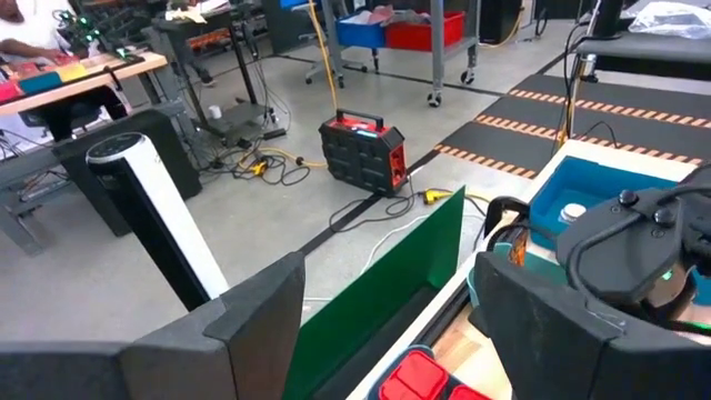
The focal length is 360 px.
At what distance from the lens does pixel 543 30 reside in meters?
4.40

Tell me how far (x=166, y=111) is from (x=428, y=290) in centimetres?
222.1

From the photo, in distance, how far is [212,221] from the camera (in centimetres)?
226.4

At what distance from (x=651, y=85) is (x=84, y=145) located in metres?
4.09

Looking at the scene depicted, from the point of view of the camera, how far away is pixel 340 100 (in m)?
3.55

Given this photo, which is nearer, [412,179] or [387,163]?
[387,163]

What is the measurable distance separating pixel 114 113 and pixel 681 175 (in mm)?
2903

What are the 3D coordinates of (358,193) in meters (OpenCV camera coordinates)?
(-0.002, -0.060, 2.263)

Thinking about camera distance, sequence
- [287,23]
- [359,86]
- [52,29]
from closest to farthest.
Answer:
[52,29]
[359,86]
[287,23]

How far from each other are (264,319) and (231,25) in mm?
3327

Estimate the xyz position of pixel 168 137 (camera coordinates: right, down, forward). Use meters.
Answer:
(-1.216, -0.423, 2.286)

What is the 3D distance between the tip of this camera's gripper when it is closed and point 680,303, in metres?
0.28

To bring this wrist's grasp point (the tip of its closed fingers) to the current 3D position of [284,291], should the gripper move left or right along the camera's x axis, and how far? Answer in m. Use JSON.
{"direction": "left", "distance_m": 0.027}

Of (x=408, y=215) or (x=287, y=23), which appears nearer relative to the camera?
(x=408, y=215)

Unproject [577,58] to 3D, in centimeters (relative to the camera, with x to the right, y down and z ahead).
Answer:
(58.6, -38.9, 95.6)

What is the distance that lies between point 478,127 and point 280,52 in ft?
11.84

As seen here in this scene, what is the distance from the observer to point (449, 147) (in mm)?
2542

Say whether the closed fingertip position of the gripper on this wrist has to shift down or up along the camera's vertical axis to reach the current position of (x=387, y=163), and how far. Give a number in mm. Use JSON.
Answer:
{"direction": "up", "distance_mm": 241}

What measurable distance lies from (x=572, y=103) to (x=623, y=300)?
40.68 inches

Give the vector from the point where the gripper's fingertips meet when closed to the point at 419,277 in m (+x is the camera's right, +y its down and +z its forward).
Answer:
(0.149, 0.174, 0.834)

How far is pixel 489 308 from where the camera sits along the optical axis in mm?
96

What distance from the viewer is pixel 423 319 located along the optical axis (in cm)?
49.8

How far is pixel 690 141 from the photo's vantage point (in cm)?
216.4

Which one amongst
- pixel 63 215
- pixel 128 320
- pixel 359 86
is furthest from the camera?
pixel 359 86

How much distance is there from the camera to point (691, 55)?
0.77m

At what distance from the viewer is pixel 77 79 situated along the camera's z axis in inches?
81.57
